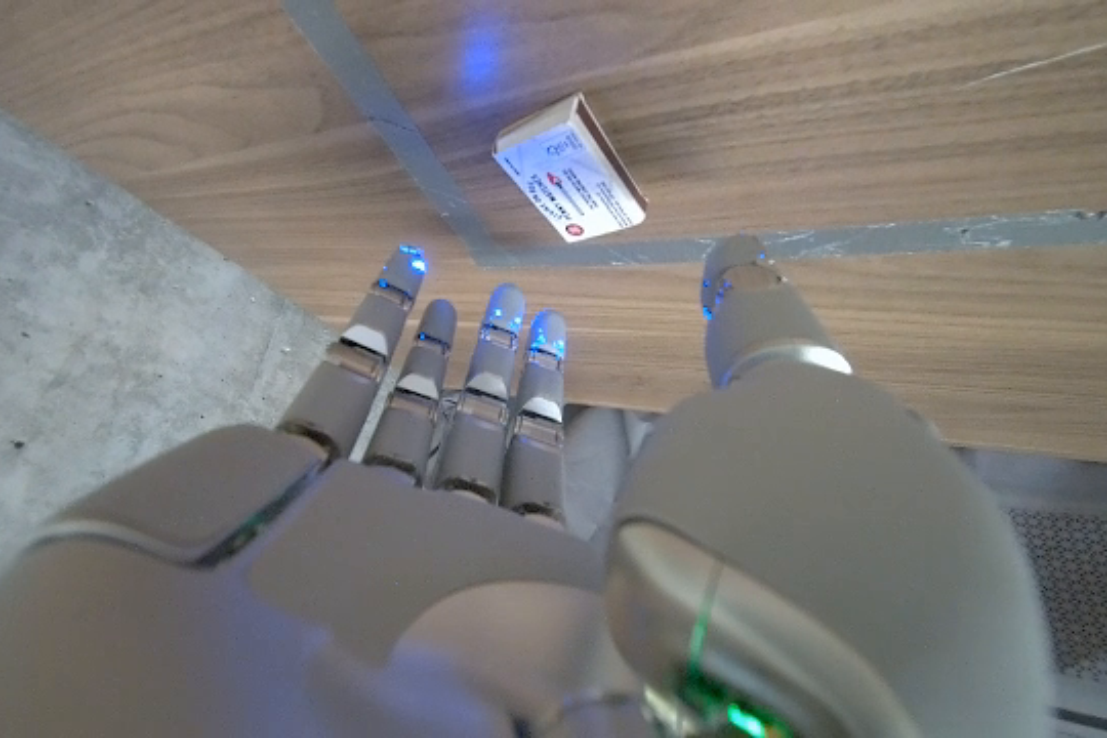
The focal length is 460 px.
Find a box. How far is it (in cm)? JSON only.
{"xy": [554, 154], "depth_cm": 16.2}
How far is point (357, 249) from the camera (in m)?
0.288
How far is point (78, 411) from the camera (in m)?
0.284
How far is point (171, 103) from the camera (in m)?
0.205
